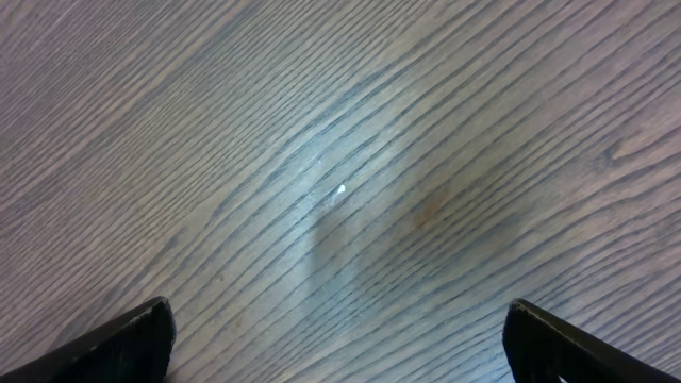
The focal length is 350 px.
the depth at the point at (604,246)?
Estimated at 194 millimeters.
Depth check: is the point at (562,336) in front of the point at (458,300) from the camera's point of view?
Yes.
The point at (528,102) or the point at (60,203), farther from camera?
It's the point at (60,203).
Tell me how far into the scene the point at (439,259) sits, measured from the camera.
Depth: 208 millimeters.
Quick check: how far is the point at (60,203) from the point at (458,300)?
Around 281 millimeters, point to point.
Say the depth of the point at (430,335).
Around 211 millimeters.
